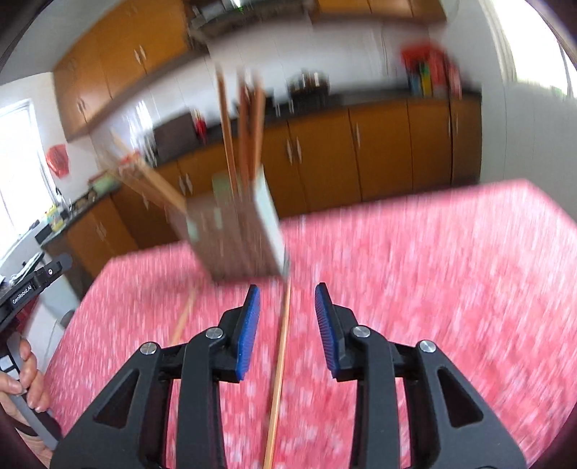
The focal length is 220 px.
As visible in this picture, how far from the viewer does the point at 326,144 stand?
130.1cm

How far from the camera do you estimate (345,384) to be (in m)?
0.180

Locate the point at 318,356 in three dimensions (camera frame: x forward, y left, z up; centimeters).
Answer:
(21.4, -3.3, -13.2)

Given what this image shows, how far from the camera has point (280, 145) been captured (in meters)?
1.303

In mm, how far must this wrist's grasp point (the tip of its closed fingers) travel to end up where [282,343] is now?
140

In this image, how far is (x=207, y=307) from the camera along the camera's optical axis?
315 millimetres

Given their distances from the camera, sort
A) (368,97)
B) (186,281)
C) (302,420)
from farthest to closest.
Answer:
(368,97), (186,281), (302,420)

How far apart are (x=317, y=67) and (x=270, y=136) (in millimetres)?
872

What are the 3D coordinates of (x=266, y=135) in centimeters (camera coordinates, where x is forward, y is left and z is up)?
(126.9, 13.4, 60.4)

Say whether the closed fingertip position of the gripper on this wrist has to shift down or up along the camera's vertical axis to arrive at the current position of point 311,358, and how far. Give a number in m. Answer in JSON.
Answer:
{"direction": "down", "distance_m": 0.098}

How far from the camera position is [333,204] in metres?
1.540

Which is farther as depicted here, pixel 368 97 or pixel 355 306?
pixel 368 97

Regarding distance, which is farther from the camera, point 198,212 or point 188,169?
point 188,169

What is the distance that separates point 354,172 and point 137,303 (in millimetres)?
1399

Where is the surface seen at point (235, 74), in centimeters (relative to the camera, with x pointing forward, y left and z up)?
(146.8, 43.8, 133.6)

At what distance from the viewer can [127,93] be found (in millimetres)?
1248

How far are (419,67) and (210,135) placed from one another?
1.874 m

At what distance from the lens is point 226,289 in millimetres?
338

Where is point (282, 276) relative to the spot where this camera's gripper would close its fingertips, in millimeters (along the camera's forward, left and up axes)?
(192, 9, -25)

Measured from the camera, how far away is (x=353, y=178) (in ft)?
4.698

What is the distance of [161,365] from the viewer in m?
0.062

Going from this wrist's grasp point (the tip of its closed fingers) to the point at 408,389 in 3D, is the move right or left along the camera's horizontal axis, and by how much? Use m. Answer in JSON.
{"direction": "right", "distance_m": 0.043}

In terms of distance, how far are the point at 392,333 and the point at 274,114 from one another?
1415mm

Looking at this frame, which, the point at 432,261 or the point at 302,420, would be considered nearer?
the point at 302,420

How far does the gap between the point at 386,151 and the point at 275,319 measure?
140.2 cm

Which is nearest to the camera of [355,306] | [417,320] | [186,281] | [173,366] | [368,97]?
[173,366]

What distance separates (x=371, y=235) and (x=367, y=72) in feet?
6.064
